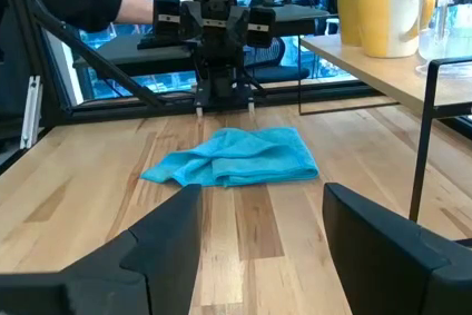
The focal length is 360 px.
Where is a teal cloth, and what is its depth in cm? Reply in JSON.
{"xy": [244, 157], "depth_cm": 51.2}
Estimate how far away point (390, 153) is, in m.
0.520
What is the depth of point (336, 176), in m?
0.472
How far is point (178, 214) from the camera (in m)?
0.083
